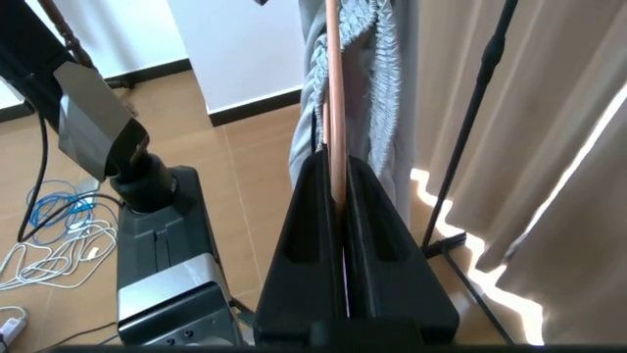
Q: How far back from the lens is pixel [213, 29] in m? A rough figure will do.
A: 1.6
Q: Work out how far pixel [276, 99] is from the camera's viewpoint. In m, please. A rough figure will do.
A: 2.0
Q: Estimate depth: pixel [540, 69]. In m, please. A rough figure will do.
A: 0.7
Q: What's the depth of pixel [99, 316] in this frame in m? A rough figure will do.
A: 1.2
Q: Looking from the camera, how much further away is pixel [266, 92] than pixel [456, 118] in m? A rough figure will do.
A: 1.0
